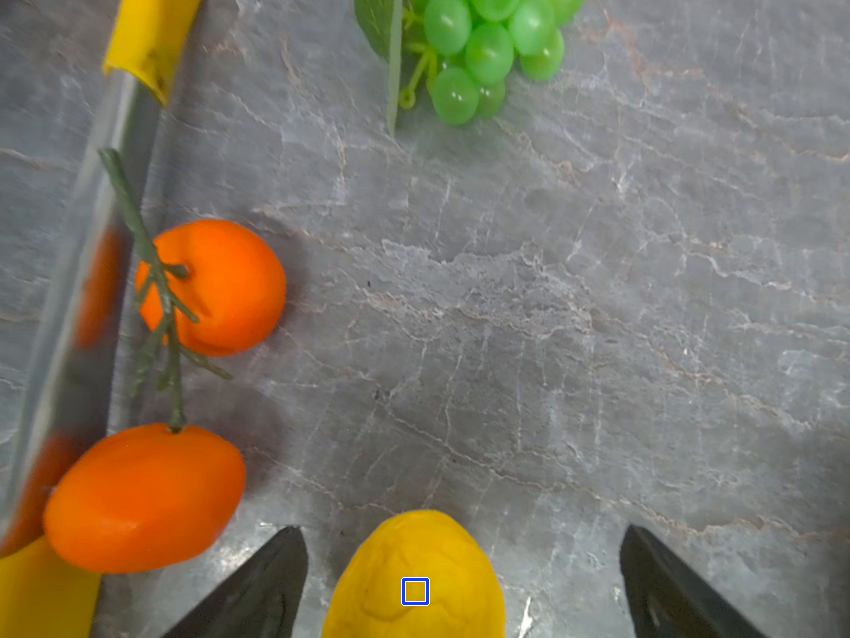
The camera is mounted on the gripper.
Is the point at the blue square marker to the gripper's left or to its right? left
